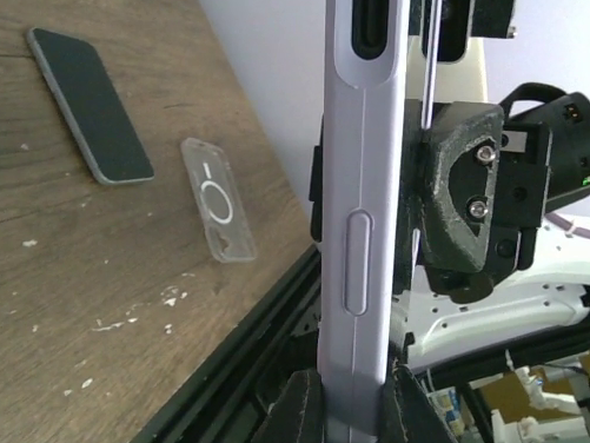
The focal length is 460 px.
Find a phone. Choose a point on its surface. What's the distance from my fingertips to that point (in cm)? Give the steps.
Where the fingertips would meet: pixel (350, 394), depth ≈ 9.5 cm
Phone: pixel (72, 66), depth ≈ 40.8 cm
Ahead = object depth − fingertip depth = 40.8 − 9.5 = 31.3 cm
Right of the fingertips ≈ -24.6 cm
Down from the fingertips ≈ -17.8 cm
Straight-line distance = √(ahead² + right² + down²) = √(31.3² + (-24.6)² + (-17.8)²) = 43.6 cm
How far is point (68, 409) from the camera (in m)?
0.298
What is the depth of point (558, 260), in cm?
37.0
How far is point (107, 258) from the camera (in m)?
0.372
